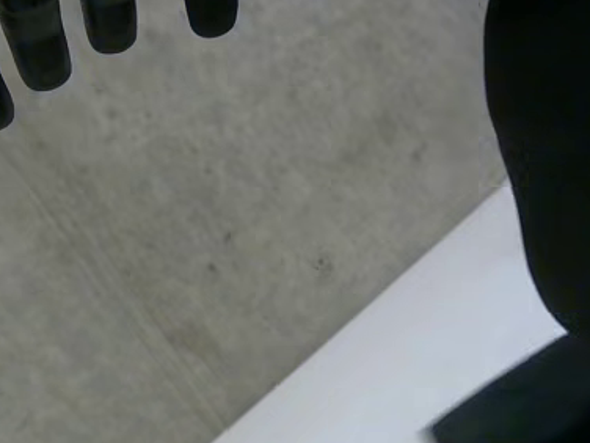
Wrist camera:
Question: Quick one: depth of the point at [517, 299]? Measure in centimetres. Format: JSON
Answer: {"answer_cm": 50.8}

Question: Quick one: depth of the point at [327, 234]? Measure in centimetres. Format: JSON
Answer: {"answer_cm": 75.2}

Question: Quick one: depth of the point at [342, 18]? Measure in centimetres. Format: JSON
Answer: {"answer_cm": 81.5}

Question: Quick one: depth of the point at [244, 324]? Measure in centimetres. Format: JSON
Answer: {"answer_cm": 69.0}

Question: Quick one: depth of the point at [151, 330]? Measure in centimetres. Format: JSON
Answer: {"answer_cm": 64.5}

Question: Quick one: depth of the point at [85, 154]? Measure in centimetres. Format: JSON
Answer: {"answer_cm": 64.9}

